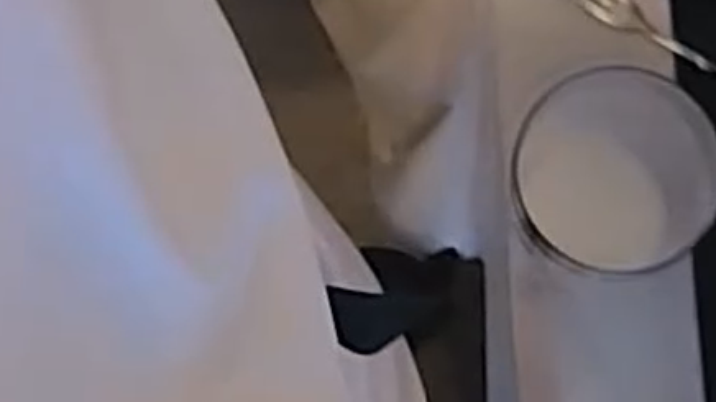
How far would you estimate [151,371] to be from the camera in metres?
0.217

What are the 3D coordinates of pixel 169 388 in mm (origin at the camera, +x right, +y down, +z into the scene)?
(-35, 35, 219)

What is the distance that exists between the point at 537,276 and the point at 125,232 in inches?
15.06

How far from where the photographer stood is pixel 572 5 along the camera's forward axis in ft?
2.000

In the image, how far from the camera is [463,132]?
25.05 inches

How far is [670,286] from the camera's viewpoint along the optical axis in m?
0.562

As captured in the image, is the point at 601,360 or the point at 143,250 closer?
the point at 143,250

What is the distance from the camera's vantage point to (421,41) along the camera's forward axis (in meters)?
0.636

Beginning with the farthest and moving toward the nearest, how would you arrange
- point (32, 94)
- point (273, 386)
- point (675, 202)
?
point (675, 202), point (273, 386), point (32, 94)

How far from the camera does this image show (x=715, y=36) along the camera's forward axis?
59.3 centimetres

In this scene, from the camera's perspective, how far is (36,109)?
206mm

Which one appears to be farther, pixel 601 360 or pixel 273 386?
pixel 601 360

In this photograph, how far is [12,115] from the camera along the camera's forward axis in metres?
0.203

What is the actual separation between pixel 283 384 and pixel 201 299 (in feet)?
0.081

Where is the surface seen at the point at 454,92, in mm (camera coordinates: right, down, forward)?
(53, -60, 632)

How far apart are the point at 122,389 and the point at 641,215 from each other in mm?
380

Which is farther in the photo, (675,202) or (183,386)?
(675,202)

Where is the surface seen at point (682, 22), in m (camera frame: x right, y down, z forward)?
(0.171, -0.095, 0.590)

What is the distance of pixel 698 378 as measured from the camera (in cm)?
56.4

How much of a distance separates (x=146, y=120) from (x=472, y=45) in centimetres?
41.0

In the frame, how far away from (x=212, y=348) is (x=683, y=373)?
39.5 cm

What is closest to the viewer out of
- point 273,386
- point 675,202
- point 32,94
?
point 32,94

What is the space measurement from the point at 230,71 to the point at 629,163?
32.6 centimetres
